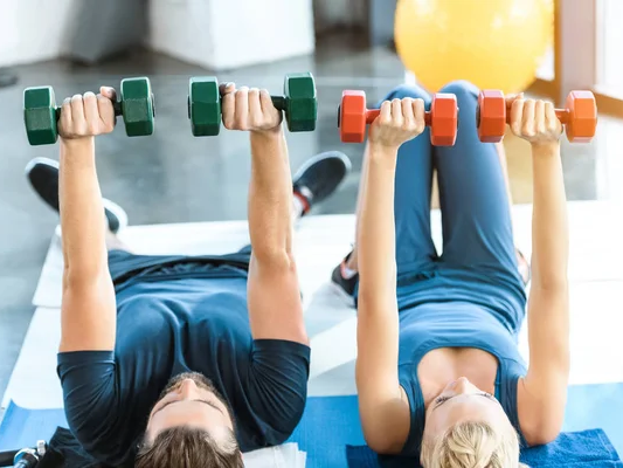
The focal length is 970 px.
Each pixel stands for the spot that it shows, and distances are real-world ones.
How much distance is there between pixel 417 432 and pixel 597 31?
10.1ft

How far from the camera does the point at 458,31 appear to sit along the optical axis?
395 centimetres

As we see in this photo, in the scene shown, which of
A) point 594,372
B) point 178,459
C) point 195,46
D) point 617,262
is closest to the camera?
point 178,459

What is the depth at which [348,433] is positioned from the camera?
2352mm

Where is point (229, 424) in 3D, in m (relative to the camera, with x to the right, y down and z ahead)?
(-0.15, 0.36, 1.82)

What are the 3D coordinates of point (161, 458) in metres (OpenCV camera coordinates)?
(-0.26, 0.39, 1.67)

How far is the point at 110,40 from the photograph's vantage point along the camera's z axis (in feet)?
20.2

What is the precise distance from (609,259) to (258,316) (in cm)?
152

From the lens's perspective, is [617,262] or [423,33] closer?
[617,262]

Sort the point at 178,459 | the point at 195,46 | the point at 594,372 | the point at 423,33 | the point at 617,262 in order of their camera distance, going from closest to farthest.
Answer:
the point at 178,459 → the point at 594,372 → the point at 617,262 → the point at 423,33 → the point at 195,46

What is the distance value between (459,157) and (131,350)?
3.22ft

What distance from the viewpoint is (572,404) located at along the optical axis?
96.9 inches

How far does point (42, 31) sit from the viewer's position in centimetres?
619

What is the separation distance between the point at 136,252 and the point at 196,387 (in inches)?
58.6

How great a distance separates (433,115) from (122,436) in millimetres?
921

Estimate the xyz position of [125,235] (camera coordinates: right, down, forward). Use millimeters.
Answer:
(-657, 6, 3432)

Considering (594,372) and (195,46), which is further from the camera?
(195,46)

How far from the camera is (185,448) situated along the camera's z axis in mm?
1670

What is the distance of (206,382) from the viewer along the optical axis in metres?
1.94

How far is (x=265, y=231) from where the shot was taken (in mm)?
2045

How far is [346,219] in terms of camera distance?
354cm

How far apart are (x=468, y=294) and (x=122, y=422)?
2.86 feet

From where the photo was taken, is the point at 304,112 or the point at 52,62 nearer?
the point at 304,112
